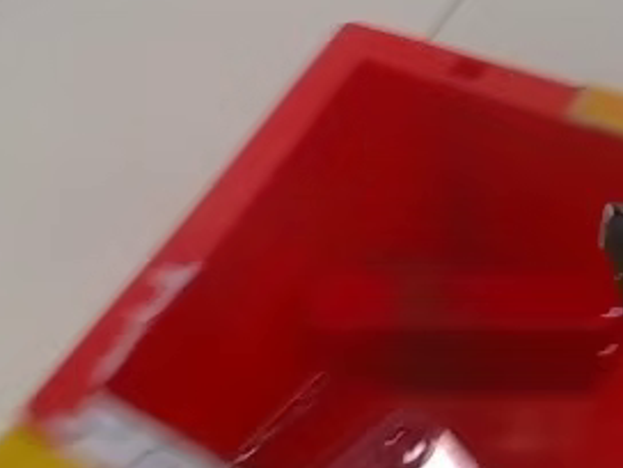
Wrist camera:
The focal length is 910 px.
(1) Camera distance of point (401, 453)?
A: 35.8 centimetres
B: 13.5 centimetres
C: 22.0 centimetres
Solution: C
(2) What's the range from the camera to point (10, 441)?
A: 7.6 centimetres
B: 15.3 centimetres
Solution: B
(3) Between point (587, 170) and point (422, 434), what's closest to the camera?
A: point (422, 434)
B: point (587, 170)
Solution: B
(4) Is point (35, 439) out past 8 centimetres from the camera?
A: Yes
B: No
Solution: A
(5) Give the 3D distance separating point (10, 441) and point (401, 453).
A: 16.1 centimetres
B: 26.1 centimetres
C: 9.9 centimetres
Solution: C
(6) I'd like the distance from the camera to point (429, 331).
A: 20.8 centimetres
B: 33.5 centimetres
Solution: A
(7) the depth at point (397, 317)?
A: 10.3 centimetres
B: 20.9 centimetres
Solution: B
